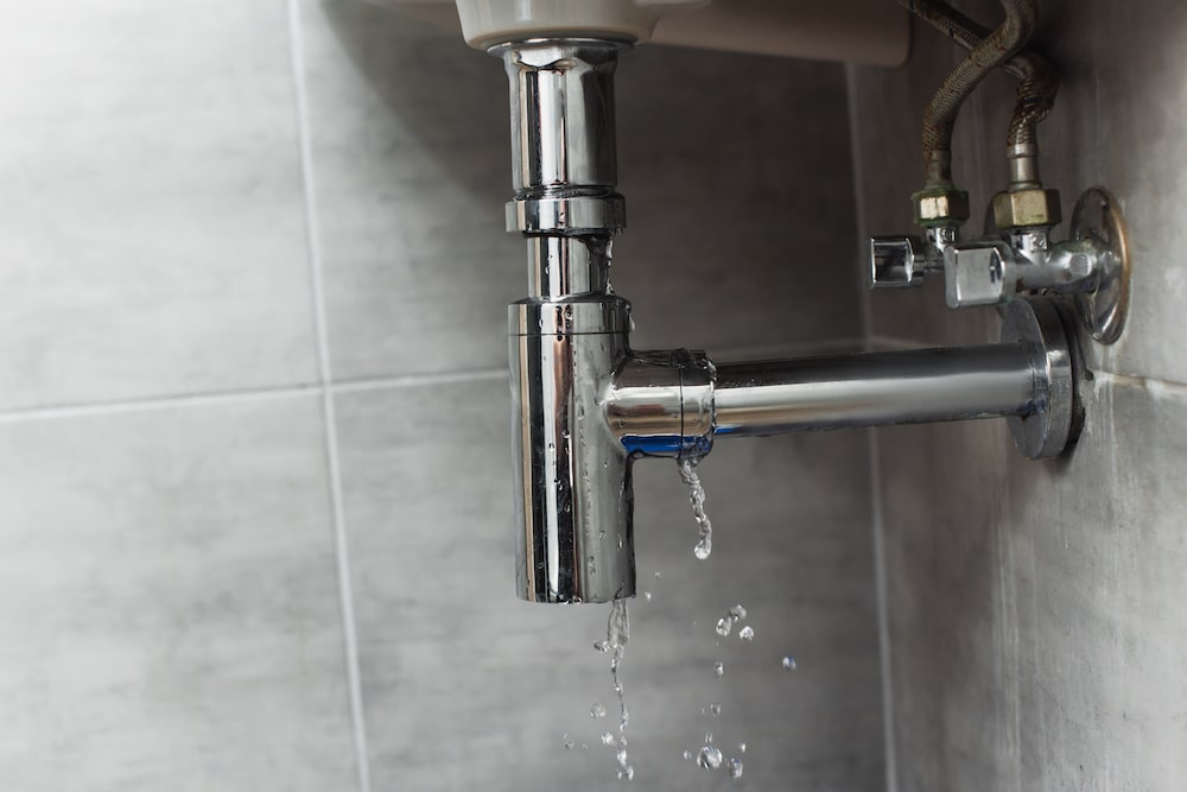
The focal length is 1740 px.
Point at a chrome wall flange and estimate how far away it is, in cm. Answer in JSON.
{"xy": [1047, 374], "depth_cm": 71.0}
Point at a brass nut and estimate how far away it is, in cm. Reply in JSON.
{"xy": [1026, 208], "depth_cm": 69.1}
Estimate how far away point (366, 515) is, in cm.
94.0
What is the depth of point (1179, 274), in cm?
64.0
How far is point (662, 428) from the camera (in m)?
0.707
